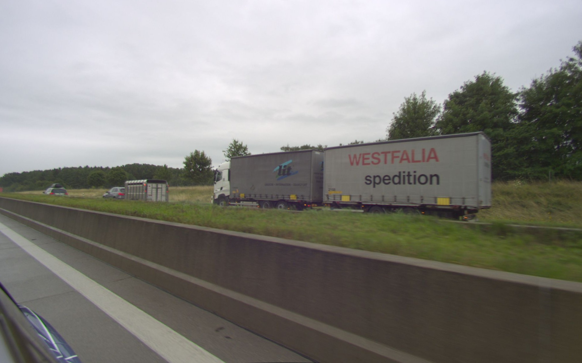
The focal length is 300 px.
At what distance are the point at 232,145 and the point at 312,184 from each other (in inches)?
1785

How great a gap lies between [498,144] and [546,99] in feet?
81.1

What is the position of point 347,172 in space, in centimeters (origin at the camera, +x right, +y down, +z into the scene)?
(352, -44, 1746)

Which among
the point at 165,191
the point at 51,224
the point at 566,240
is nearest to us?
the point at 566,240

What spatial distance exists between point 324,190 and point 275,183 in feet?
12.7

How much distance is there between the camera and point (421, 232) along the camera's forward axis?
4.03m

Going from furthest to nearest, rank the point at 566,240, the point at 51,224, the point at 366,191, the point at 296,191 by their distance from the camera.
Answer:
the point at 296,191 → the point at 366,191 → the point at 51,224 → the point at 566,240

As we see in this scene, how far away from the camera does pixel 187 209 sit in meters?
8.05

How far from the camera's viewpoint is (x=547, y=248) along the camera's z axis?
122 inches

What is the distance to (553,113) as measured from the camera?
2847cm

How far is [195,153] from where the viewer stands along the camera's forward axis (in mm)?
74982

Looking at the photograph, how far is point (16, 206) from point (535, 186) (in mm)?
21818

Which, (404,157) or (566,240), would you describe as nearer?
(566,240)

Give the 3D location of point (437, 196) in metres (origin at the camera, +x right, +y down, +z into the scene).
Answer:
(6.72, 0.68, 13.42)

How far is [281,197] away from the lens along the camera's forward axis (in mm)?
19497

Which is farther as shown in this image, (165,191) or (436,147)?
(165,191)

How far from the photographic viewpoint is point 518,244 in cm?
331

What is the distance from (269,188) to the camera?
66.5 feet

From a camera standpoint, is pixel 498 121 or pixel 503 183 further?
pixel 498 121

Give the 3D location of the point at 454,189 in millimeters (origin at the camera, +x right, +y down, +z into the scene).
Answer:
(7232, 363, 12993)

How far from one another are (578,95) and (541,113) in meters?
3.12

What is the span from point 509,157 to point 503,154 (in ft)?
0.77

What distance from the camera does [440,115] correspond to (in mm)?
35922
